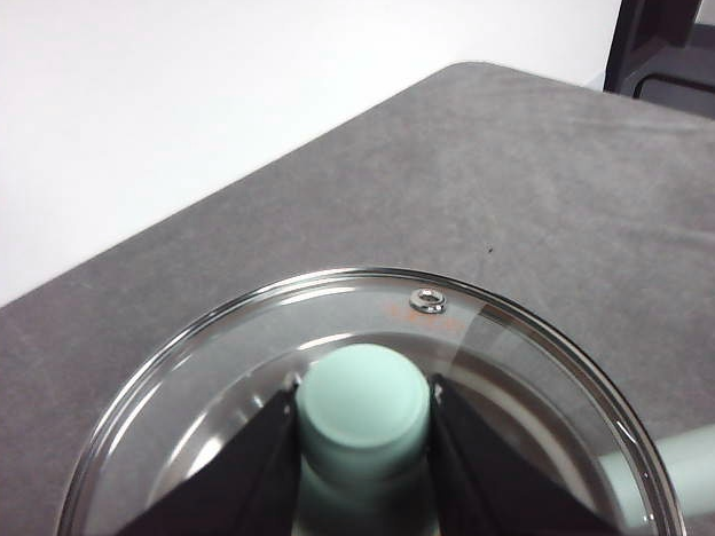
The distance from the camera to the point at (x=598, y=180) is 54.8cm.
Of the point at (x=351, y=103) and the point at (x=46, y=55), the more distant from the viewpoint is the point at (x=351, y=103).
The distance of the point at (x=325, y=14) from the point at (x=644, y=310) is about 44.6cm.
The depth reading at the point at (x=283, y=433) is 9.4cm.
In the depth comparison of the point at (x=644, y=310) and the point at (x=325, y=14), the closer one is the point at (x=644, y=310).
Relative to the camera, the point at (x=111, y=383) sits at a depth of 39.2cm.
